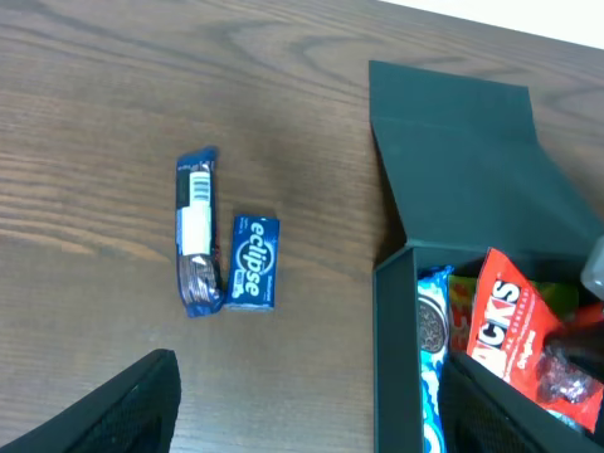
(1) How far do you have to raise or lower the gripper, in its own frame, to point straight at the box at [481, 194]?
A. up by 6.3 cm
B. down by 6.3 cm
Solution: B
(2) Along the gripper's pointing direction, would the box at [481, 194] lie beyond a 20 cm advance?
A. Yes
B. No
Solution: A
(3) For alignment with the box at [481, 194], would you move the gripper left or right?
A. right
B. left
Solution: A
